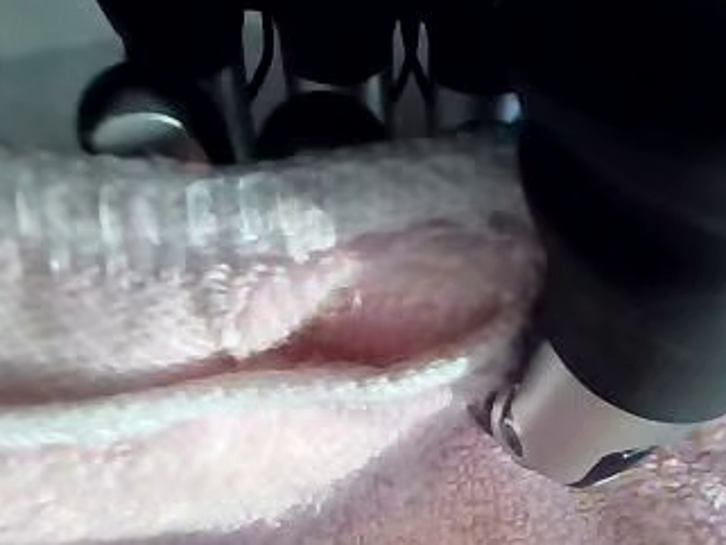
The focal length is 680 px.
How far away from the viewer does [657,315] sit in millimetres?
79

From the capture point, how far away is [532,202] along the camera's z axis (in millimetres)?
87

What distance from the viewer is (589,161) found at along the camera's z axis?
0.248 feet

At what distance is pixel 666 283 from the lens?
77mm
